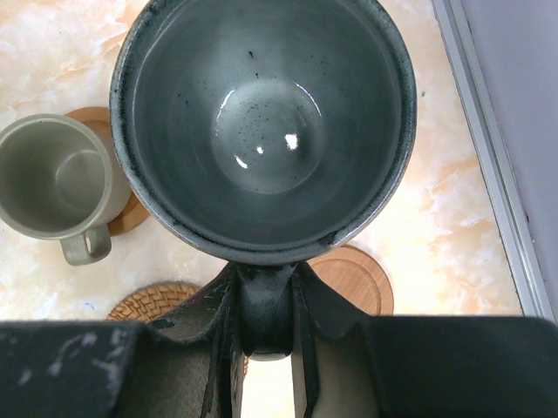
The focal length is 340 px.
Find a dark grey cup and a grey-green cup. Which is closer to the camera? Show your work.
Dark grey cup: pixel (264, 113), depth ≈ 11.7 cm
Grey-green cup: pixel (64, 187), depth ≈ 22.3 cm
Comparison: 11.7 < 22.3
Answer: dark grey cup
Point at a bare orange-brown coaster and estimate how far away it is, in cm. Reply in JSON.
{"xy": [345, 269], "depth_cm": 24.9}
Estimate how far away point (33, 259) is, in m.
0.235
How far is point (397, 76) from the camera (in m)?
0.091
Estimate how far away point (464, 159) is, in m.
0.264
